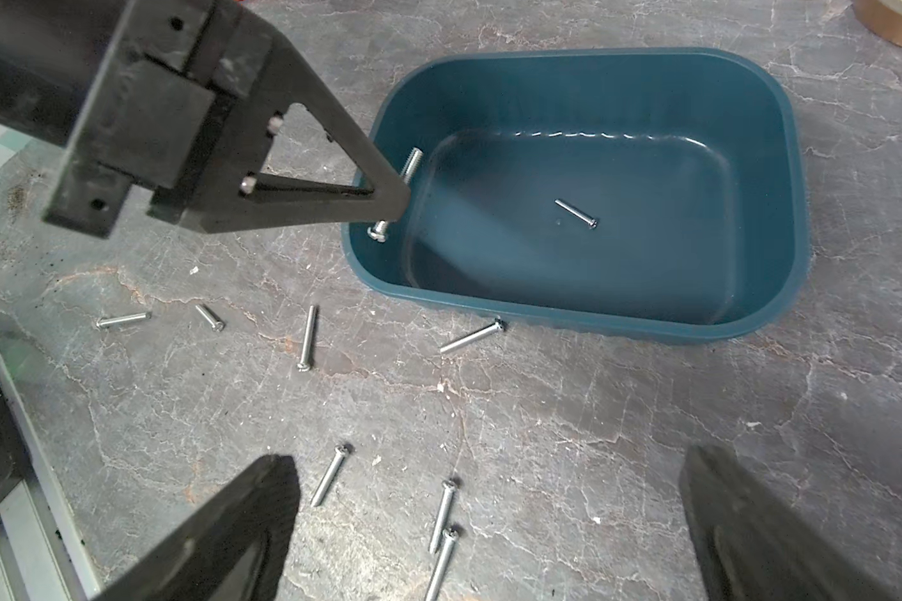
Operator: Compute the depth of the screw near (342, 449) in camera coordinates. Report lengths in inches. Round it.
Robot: 10 inches
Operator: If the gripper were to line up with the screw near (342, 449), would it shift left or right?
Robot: left
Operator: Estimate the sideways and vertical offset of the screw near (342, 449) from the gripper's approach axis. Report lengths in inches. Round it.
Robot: left: 4 inches; down: 5 inches
